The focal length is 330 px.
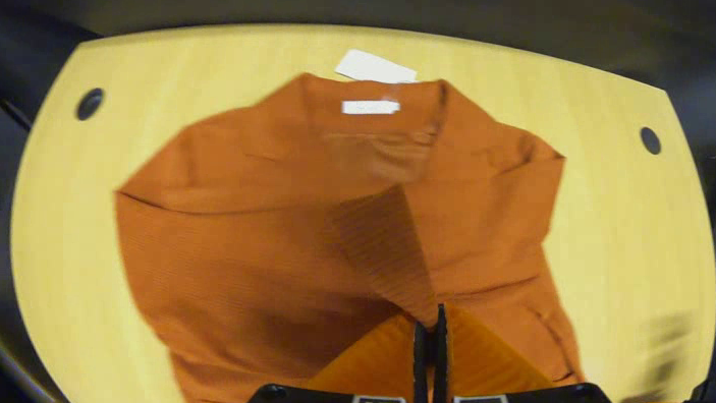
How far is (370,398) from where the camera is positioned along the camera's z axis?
0.233 ft

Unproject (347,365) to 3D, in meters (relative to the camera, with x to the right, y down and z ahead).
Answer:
(-0.007, 0.062, 0.098)

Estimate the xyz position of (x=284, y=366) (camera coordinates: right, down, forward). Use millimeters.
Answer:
(-59, 132, 201)

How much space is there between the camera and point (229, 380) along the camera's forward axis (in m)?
0.194

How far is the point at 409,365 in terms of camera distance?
9.5 centimetres

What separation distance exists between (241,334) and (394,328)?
0.140 meters

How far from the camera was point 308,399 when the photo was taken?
0.071 metres

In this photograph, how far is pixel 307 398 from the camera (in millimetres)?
71

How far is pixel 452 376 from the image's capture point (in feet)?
0.281

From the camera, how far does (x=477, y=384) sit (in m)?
0.079

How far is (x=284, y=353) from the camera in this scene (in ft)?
0.675

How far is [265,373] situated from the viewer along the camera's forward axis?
198 millimetres

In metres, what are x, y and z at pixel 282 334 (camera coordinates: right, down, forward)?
(-0.058, 0.105, 0.210)
